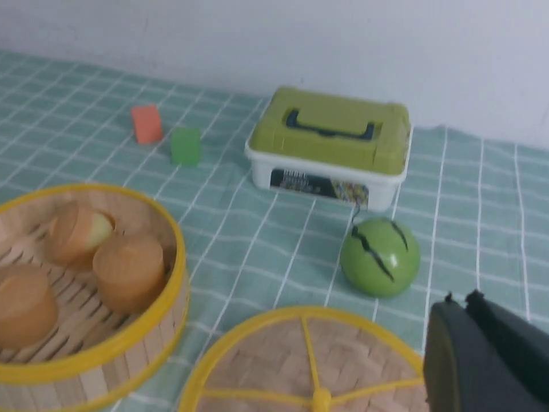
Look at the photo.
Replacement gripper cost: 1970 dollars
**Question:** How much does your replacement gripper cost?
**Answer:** 1970 dollars

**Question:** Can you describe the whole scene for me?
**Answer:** A blue-green surface with pale lines holds several items, including a lidded box, two small coloured blocks and a round green object. A round basket with brown, rounded pieces in it sits on the left, and a brown disc with a yellow rim lies at the bottom. A dark part of the gripper shows at the lower right.

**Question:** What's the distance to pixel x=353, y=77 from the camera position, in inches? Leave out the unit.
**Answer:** 30.9

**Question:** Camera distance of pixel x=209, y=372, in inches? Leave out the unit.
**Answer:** 17.1

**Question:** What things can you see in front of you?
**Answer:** I can see a round basket holding brown lumps, a white box with a green lid, a round green object, a red block, a green block and a round brown disc with a yellow rim.

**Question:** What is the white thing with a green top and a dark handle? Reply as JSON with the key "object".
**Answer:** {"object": "lidded box"}

